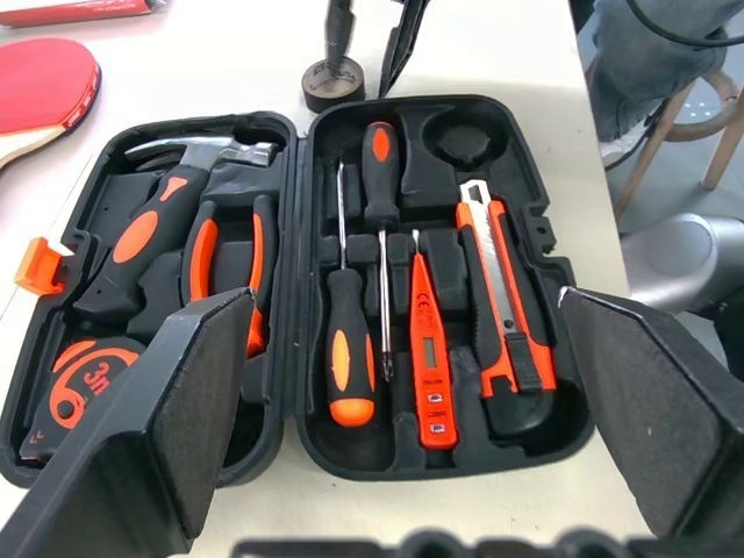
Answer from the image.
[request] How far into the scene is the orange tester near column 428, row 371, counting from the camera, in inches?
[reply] roughly 8.6 in
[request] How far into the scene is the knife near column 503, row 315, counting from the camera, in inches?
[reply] roughly 9.2 in
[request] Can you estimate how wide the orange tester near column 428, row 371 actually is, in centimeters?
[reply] roughly 1.8 cm
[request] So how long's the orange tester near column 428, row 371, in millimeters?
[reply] roughly 102 mm
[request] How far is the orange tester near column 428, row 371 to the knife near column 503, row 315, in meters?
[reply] roughly 0.051 m
